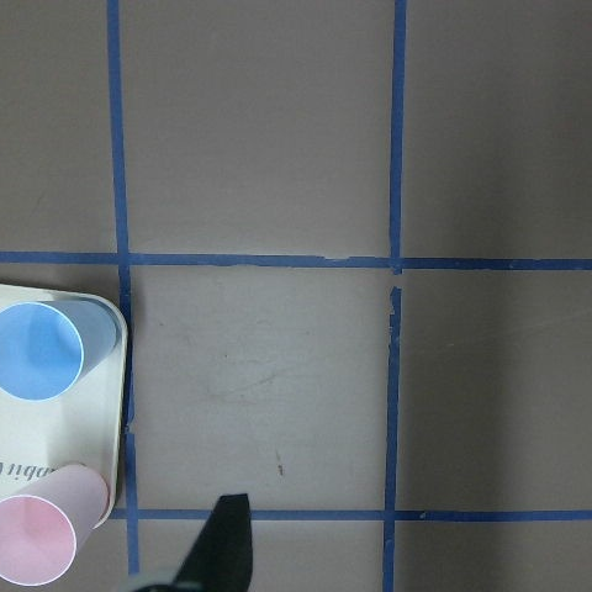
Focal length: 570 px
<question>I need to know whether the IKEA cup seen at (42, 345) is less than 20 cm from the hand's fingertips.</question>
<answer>No</answer>
